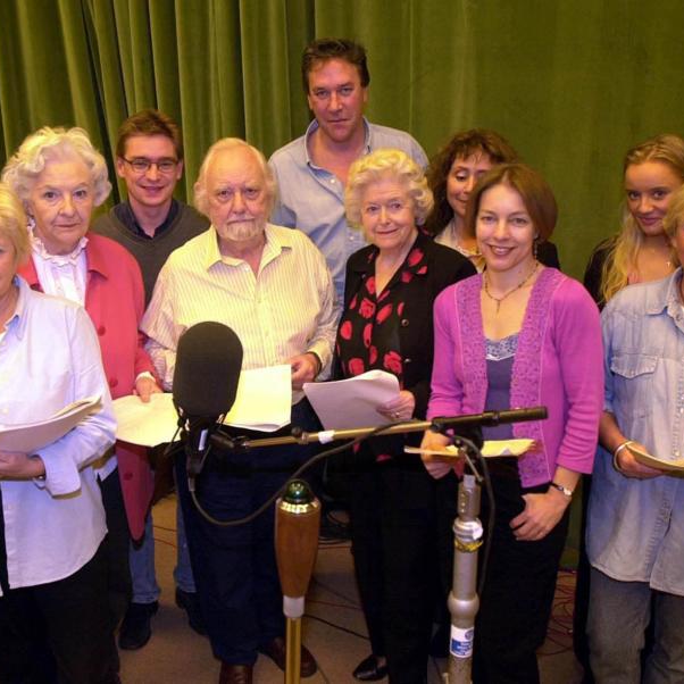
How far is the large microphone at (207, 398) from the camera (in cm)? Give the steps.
Edges: (212, 321), (193, 475)
True size parallel to the image plane ≈ 24.9 cm
Size in pixels = sqrt((212 - 193)^2 + (475 - 321)^2) = 155 px
Focal length ≈ 730 px
Distance = focal length * true size / size in pixels = 730 * 24.9 / 155 = 117.3 cm
